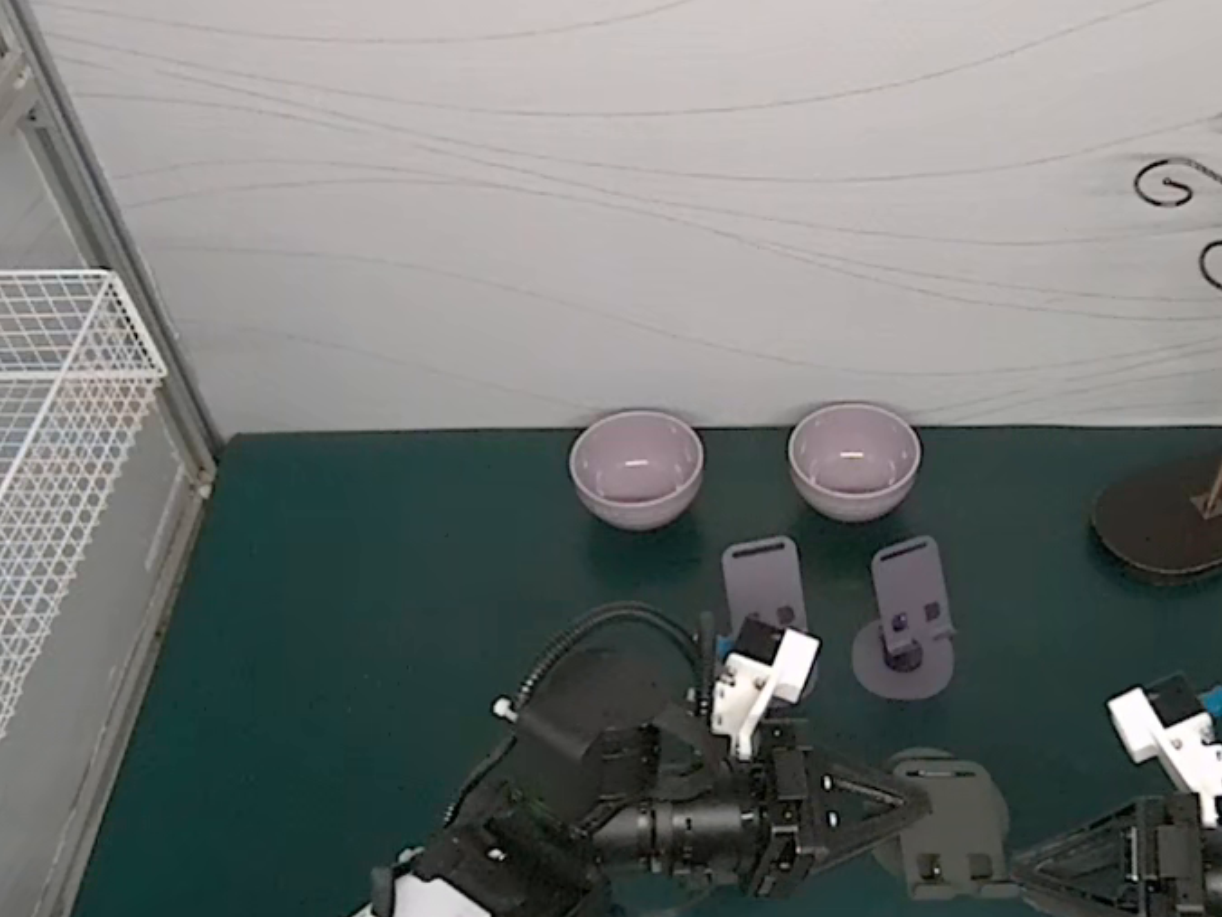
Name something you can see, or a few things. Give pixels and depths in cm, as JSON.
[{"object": "brown metal jewelry stand", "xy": [1206, 514], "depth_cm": 117.2}]
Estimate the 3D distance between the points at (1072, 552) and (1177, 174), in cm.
34.9
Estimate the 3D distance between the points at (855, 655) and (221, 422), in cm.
64.7
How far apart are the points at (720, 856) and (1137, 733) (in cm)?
24.3
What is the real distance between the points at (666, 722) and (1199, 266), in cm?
51.8
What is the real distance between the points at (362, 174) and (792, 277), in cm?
36.2
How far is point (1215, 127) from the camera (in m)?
1.022
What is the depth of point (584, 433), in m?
1.158
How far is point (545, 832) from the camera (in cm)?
64.5
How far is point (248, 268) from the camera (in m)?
1.121
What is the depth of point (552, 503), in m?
1.158
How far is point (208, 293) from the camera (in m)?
1.142
